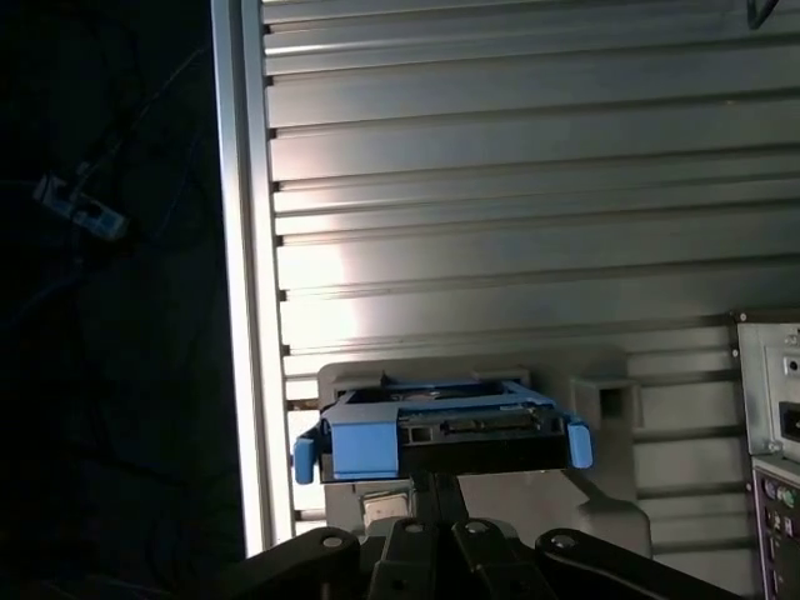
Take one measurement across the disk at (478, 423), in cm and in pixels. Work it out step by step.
Actual span ~ 11.3 cm
Edges: (302, 434), (577, 417)
Span in the image = sqrt((577 - 302)**2 + (434 - 417)**2) = 276 px
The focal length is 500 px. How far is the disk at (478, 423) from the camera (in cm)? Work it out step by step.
Depth = focal length * actual span / span in the image = 500 * 11.3 / 276 = 20.5 cm
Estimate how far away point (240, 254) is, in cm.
35.8
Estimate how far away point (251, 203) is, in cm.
36.6
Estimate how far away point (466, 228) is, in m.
0.356
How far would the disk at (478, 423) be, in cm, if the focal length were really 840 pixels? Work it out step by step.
Depth = focal length * actual span / span in the image = 840 * 11.3 / 276 = 34.4 cm
